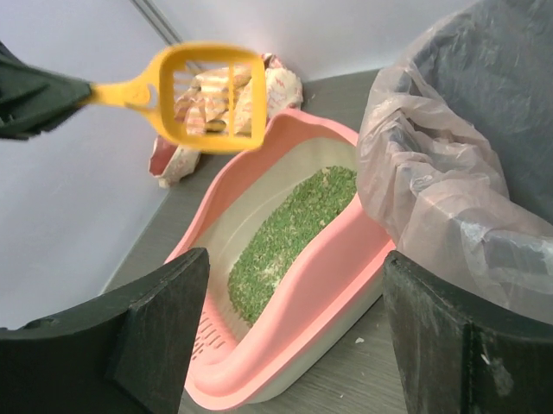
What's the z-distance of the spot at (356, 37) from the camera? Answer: 72.3 centimetres
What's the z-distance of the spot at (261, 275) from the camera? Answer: 57.1 centimetres
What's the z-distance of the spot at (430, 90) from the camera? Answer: 24.0 centimetres
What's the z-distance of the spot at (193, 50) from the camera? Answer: 36.4 centimetres
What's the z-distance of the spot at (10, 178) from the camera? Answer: 75.3 centimetres
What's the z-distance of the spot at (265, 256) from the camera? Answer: 58.3 centimetres
